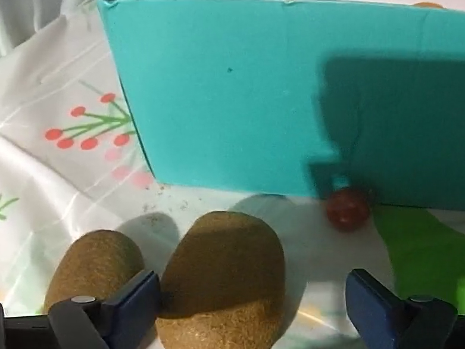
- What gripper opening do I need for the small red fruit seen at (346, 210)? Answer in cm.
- Roughly 2.2 centimetres.
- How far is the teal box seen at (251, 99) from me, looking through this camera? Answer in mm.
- The depth is 183 millimetres.
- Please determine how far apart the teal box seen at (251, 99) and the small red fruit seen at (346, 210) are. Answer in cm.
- I get 6.7 centimetres.
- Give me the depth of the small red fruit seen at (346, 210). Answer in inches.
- I'd say 7.9 inches.
